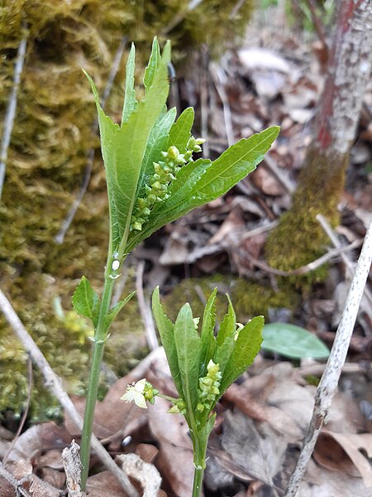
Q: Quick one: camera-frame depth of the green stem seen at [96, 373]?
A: 20.3 cm.
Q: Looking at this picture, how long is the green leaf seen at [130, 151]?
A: 5.4 cm.
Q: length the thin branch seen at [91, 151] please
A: 9.3 cm.
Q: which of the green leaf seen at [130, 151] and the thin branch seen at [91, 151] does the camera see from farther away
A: The thin branch.
